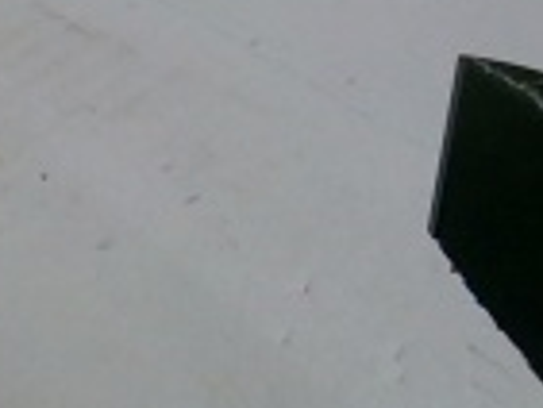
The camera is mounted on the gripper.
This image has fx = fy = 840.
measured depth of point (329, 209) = 10 inches.
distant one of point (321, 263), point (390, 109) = Point (390, 109).
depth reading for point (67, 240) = 9 inches.
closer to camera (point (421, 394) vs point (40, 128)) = Point (421, 394).
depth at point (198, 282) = 9 inches.
